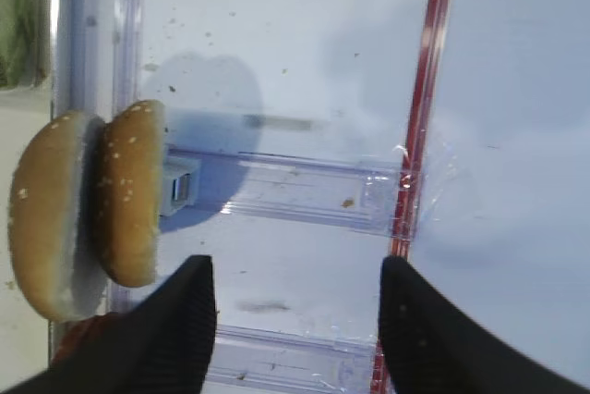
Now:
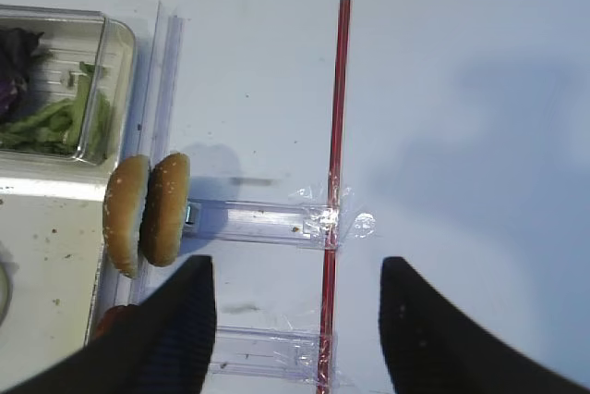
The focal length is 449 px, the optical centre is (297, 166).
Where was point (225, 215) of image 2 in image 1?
[238, 176]
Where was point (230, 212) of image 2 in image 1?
[245, 172]
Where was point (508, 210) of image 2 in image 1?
out of view
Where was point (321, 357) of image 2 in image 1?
[375, 375]
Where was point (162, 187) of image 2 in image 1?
[112, 185]
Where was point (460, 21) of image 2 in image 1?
out of view
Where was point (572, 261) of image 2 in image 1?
out of view
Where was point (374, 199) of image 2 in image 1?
[482, 161]
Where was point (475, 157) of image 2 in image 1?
out of view
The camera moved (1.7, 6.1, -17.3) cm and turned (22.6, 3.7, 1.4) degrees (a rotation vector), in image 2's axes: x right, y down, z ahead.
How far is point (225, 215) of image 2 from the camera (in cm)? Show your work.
Same point in image 1: (238, 176)
Lens distortion: small
Corrected for the turn = (238, 176) rotated by (-22.6, -3.7, -1.4) degrees = (203, 368)
Disparity in y = 368 - 215 = 153 px
Pixels from centre = 368 - 166 = 202 px
Depth = (focal length × move down - pixels from centre × move ahead) / disparity = (449 × 6.1 - 202 × (-17.3)) / 153 = (2738.9 - (-3494.6)) / 153 = 6233.5 / 153 = 40.7 cm
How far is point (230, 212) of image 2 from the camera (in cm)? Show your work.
Same point in image 1: (245, 172)
Lens distortion: small
Corrected for the turn = (245, 172) rotated by (-22.6, -3.7, -1.4) degrees = (211, 363)
Disparity in y = 363 - 212 = 151 px
Pixels from centre = 363 - 166 = 197 px
Depth = (focal length × move down - pixels from centre × move ahead) / disparity = (449 × 6.1 - 197 × (-17.3)) / 151 = (2738.9 - (-3408.1)) / 151 = 6147 / 151 = 40.7 cm
